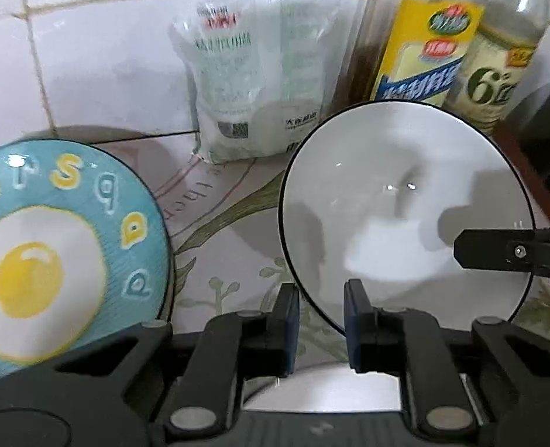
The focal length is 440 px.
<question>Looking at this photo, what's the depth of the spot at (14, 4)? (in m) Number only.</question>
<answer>0.237</answer>
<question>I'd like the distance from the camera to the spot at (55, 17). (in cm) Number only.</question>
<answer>25.6</answer>
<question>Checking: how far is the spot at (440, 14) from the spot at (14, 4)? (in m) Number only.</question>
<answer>0.297</answer>
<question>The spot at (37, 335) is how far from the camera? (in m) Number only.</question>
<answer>0.227</answer>
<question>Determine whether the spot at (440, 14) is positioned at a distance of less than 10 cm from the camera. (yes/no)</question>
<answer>no</answer>
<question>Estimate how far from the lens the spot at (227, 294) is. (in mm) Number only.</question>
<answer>277</answer>
